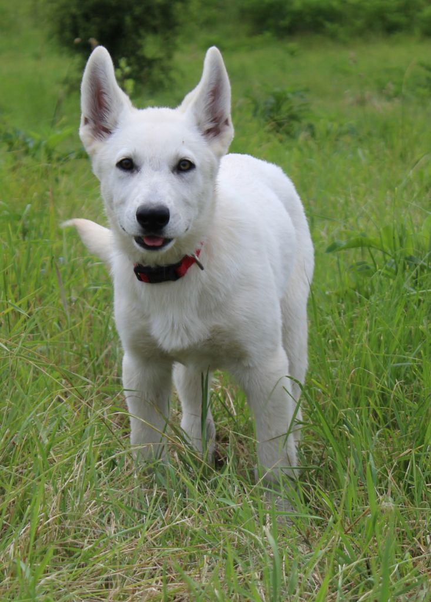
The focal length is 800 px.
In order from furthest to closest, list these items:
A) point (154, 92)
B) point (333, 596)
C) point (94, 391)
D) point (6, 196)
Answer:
point (154, 92) → point (6, 196) → point (94, 391) → point (333, 596)

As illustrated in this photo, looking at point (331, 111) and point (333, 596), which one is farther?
point (331, 111)

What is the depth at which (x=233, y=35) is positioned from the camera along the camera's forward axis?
64.3ft

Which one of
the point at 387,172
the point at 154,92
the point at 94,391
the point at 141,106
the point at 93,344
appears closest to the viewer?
the point at 94,391

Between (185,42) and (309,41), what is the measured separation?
299cm

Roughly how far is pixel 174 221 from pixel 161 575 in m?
1.20

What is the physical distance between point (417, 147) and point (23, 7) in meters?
15.9

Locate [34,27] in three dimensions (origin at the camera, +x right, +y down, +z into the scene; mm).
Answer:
(-4249, -6421, 18875)

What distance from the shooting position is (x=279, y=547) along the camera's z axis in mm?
2475

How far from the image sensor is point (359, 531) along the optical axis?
8.27 ft

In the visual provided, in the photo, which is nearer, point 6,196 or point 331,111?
point 6,196

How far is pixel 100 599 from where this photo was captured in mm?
2318

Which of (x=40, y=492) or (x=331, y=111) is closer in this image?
(x=40, y=492)

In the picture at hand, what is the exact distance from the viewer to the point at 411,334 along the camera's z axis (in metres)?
3.43

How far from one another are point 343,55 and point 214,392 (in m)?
14.3

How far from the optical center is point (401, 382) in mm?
3223

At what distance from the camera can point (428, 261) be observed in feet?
12.8

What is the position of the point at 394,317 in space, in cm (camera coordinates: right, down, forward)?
(77, 7, 346)

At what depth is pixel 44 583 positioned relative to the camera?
228cm

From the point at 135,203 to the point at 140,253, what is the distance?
1.32 feet

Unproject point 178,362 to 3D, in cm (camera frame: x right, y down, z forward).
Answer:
(-16, 26, 337)

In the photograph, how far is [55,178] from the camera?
18.9ft

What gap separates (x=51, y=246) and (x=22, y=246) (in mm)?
226
